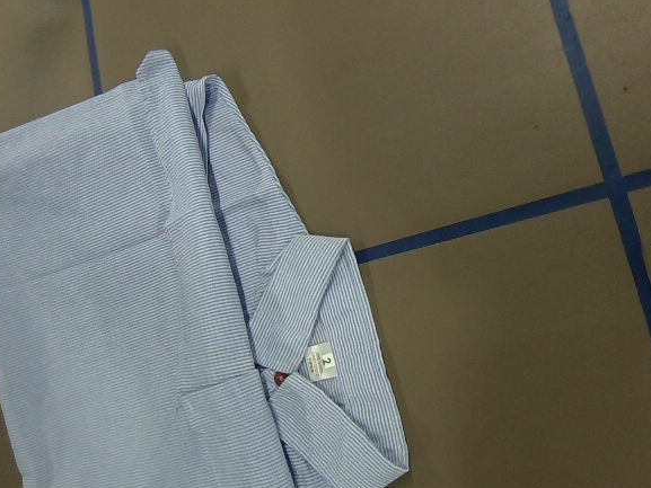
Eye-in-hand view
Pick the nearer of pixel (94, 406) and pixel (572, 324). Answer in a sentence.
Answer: Of pixel (94, 406) and pixel (572, 324), the lower depth value goes to pixel (572, 324).
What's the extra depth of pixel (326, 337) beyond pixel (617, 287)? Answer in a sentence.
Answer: Measured from the camera, pixel (326, 337) sits behind pixel (617, 287) by 74 mm.
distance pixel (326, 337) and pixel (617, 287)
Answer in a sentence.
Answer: Taking depth into account, pixel (326, 337) and pixel (617, 287) are 194 mm apart.
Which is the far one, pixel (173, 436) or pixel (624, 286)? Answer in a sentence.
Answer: Between pixel (173, 436) and pixel (624, 286), the one lying at greater depth is pixel (173, 436).
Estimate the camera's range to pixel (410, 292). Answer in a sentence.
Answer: The estimated depth of pixel (410, 292) from the camera is 360 mm.
